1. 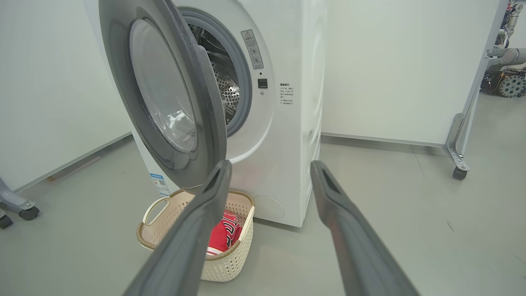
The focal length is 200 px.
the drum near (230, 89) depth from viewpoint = 0.509 meters.
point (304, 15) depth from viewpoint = 0.364 meters.
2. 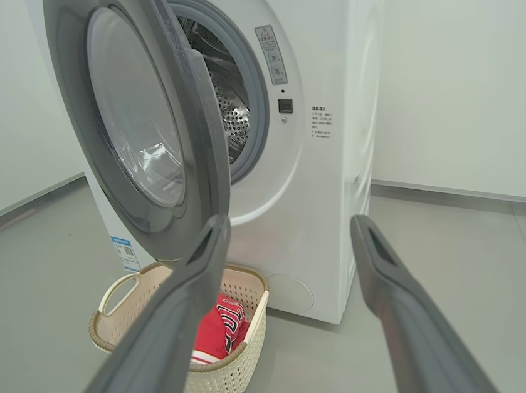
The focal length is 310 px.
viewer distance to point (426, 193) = 1.129 meters.
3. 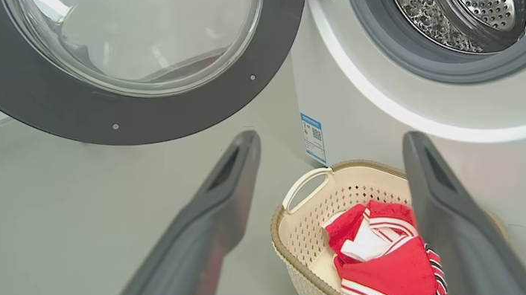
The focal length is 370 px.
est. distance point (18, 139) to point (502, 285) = 1.336 meters.
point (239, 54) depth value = 0.528 meters.
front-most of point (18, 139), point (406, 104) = Point (406, 104).
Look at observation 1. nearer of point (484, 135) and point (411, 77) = Point (411, 77).
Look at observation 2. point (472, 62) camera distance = 0.807 meters.
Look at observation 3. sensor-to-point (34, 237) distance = 0.793 meters.
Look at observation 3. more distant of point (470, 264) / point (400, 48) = Point (400, 48).
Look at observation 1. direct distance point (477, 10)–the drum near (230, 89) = 0.887 meters.
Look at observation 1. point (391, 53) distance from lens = 0.784 meters.
